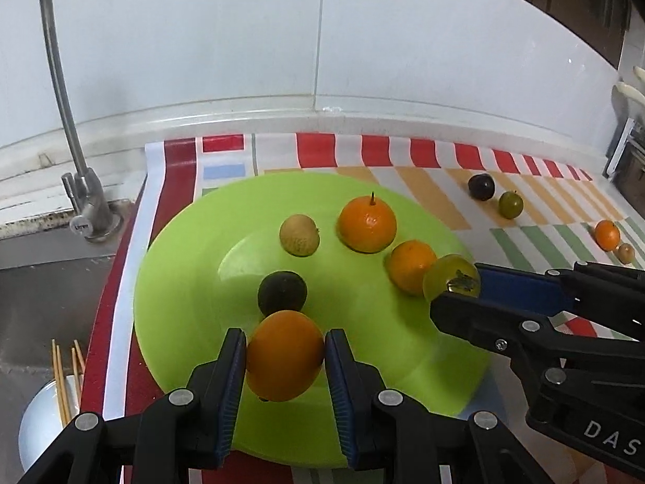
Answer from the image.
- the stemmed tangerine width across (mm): 40
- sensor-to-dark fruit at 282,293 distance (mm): 169
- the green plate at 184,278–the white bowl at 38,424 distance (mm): 143
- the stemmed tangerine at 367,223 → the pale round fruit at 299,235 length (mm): 45
